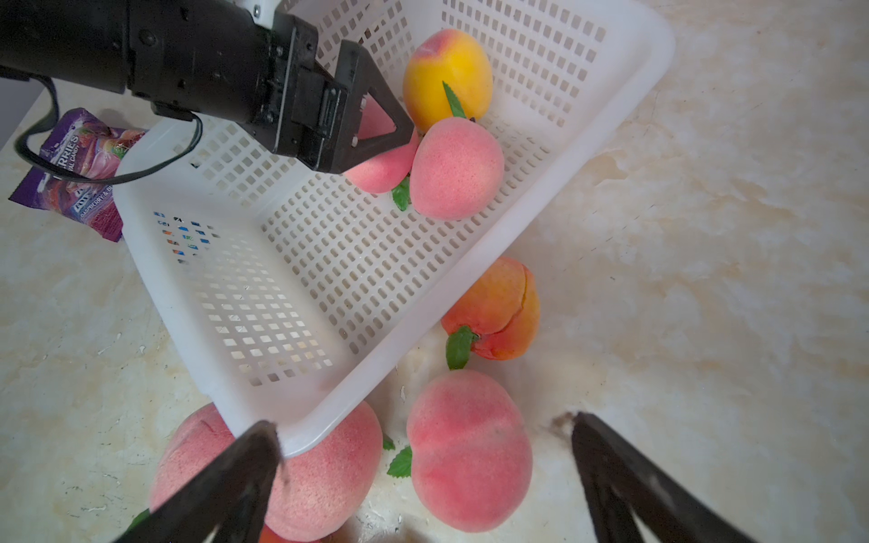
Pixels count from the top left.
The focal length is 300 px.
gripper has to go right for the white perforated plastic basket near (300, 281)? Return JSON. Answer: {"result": false}
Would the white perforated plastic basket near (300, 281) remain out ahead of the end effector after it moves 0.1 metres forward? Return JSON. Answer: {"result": true}
